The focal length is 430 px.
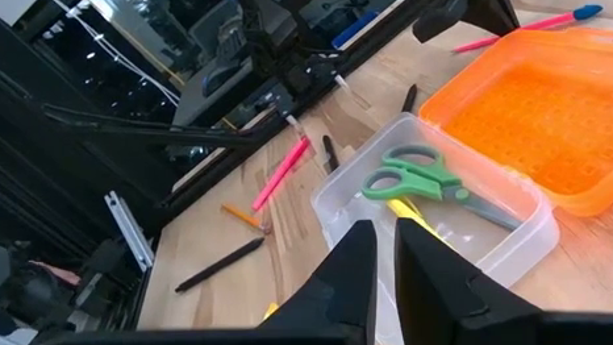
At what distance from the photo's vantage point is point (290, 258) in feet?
1.464

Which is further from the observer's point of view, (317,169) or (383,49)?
(383,49)

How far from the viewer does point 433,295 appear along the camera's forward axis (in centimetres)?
6.6

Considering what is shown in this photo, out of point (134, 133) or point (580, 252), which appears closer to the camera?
point (580, 252)

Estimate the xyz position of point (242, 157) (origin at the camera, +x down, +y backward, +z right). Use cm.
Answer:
(-2.7, -77.5, -11.2)

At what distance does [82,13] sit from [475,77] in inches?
148.67

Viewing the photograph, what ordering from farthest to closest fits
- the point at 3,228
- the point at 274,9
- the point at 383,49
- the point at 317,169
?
1. the point at 3,228
2. the point at 383,49
3. the point at 274,9
4. the point at 317,169

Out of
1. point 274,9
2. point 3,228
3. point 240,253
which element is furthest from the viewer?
point 3,228

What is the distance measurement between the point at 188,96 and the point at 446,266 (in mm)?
1304

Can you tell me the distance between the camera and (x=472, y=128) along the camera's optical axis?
38.9 centimetres

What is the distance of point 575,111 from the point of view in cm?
31.6

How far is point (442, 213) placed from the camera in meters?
0.329

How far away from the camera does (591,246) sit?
0.780ft

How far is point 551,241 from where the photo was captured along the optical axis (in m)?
0.238

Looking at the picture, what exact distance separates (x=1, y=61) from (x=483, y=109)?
9.930 feet

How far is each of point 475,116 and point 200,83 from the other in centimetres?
105.1

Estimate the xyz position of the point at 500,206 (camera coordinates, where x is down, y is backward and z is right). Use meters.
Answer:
(0.024, -0.293, 0.138)

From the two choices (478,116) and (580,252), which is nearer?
(580,252)

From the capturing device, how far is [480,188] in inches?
12.45

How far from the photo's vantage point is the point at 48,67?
10.003 ft

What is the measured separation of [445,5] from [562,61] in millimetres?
122

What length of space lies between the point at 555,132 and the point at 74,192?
311.5 cm

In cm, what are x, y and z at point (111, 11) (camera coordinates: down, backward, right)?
(-128.3, -348.1, -154.4)
